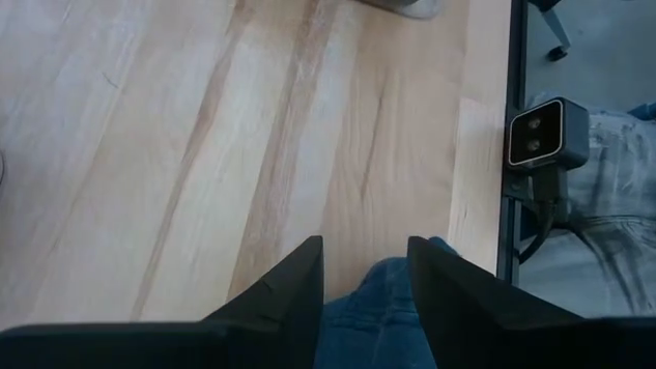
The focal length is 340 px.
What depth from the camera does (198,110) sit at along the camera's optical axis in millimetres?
219

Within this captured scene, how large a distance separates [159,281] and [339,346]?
10.8 cm

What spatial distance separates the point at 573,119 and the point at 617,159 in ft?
1.296

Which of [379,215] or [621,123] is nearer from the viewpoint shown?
[379,215]

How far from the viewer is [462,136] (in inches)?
10.74

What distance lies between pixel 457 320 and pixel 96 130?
0.718 feet

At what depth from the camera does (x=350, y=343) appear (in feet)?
0.563

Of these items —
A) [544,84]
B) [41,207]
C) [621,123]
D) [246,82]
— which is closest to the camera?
[41,207]

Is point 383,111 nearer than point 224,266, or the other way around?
point 224,266

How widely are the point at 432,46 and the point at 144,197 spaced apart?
25.2cm

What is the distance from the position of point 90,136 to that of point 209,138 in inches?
2.65

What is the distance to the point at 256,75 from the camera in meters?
0.236

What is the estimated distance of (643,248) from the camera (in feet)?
1.580

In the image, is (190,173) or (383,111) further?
(383,111)

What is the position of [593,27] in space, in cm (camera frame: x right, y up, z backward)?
(123.1, 72.8, -153.9)

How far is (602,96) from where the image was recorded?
1.445 meters

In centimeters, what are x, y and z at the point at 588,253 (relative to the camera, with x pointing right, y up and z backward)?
(39.3, -10.4, -49.8)

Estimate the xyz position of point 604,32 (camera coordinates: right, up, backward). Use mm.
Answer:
(1295, 710, -1552)

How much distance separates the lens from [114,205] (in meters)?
0.193

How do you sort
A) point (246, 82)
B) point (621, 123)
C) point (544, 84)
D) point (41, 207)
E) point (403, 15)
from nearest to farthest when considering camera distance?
1. point (41, 207)
2. point (246, 82)
3. point (403, 15)
4. point (621, 123)
5. point (544, 84)

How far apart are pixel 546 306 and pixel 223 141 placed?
0.650 ft

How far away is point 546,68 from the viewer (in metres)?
1.391

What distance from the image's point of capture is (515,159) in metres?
0.262
